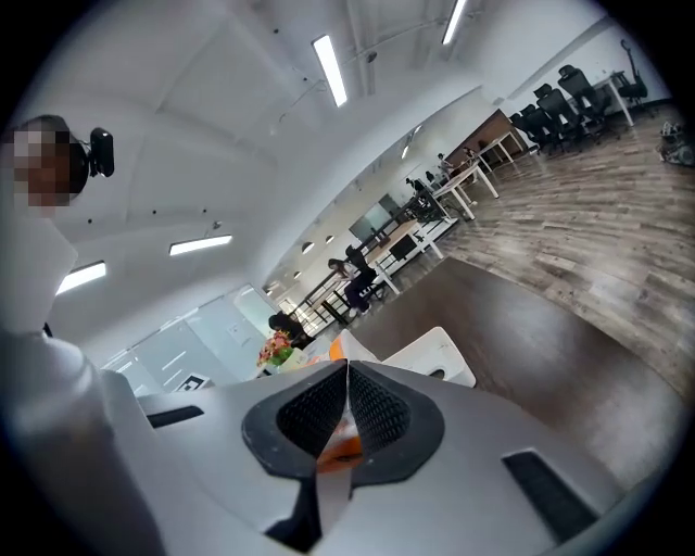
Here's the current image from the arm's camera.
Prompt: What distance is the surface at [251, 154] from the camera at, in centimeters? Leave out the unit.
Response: 234

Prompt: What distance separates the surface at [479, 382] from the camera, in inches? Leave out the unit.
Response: 8

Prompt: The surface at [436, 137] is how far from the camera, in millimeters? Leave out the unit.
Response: 4142

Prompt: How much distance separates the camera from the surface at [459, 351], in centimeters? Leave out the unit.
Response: 28

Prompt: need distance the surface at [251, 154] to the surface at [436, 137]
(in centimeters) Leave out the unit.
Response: 571

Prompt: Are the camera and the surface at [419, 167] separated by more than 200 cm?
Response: yep

